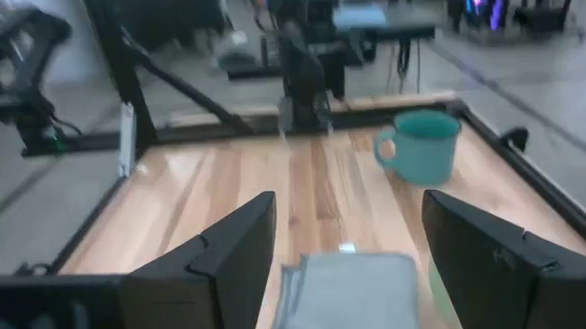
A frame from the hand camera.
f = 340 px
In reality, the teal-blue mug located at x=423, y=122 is 128 mm wide.
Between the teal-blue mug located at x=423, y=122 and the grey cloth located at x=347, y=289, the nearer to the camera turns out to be the grey cloth.
